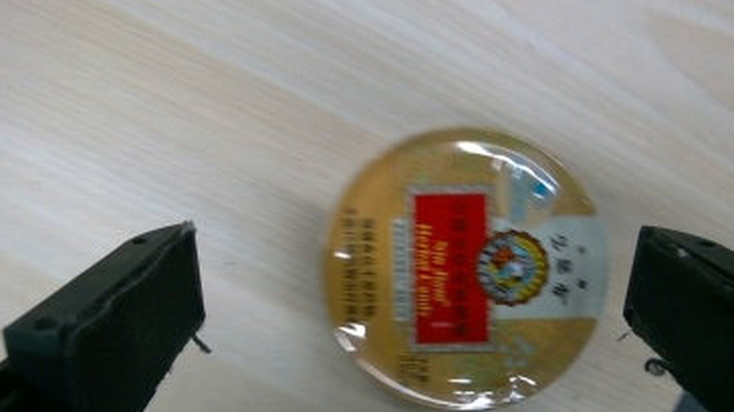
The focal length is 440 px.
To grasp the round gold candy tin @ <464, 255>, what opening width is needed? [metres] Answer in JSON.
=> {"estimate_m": 0.07}
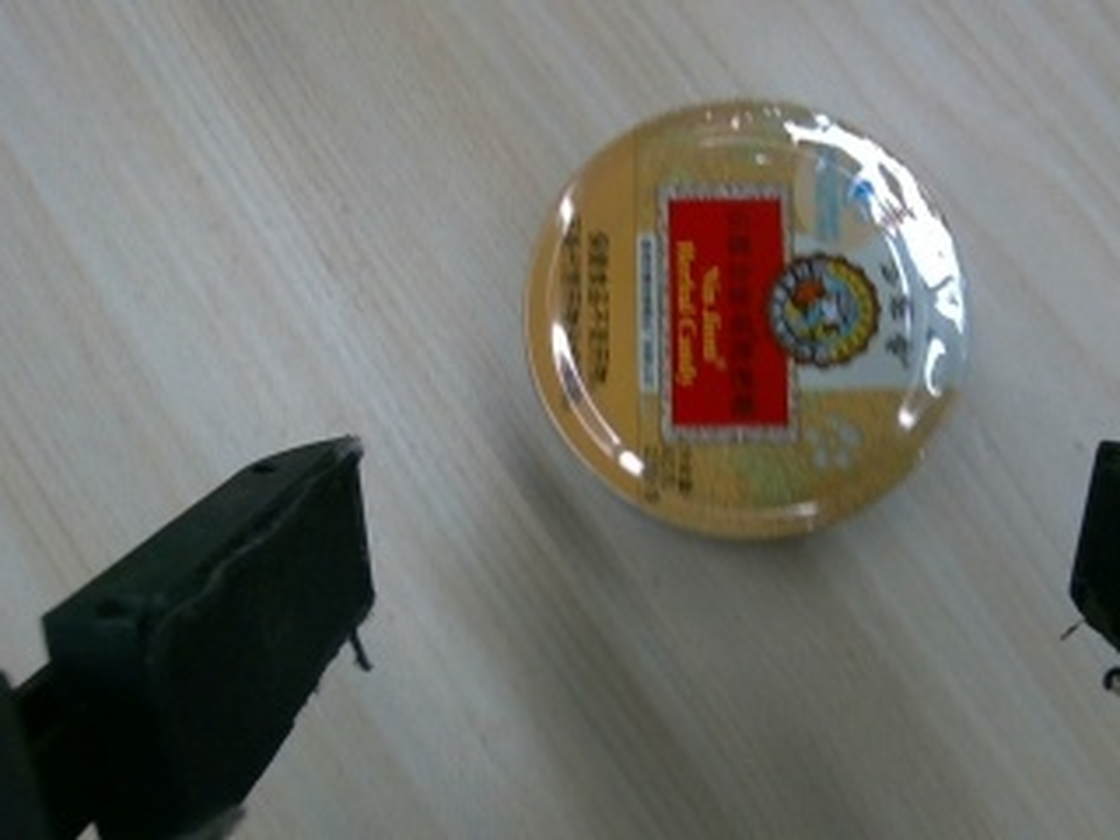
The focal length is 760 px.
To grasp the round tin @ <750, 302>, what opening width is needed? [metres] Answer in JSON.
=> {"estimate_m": 0.07}
